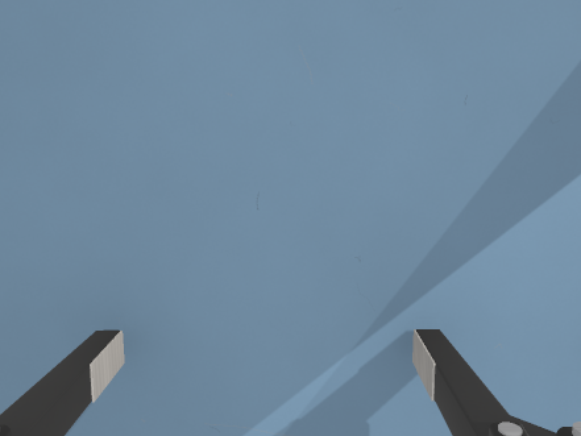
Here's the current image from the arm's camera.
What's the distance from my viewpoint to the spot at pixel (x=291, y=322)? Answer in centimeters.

About 16.4 cm.

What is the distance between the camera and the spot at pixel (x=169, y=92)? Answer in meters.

Looks like 0.155 m.

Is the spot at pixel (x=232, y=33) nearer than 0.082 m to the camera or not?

no

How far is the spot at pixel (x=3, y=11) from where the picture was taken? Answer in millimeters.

153 mm.

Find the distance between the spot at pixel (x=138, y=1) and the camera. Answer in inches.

6.0 in, roughly.

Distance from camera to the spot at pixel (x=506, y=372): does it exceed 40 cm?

no

